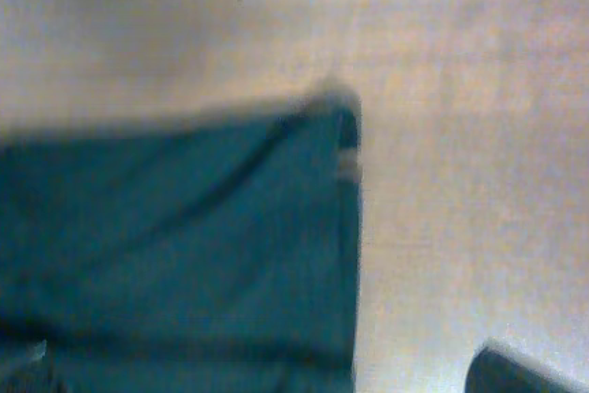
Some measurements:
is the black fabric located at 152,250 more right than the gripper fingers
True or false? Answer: false
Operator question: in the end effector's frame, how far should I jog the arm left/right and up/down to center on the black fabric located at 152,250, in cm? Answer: 9.0 to the left; 10.7 down
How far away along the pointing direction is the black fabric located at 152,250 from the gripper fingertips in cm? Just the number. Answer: 23.6
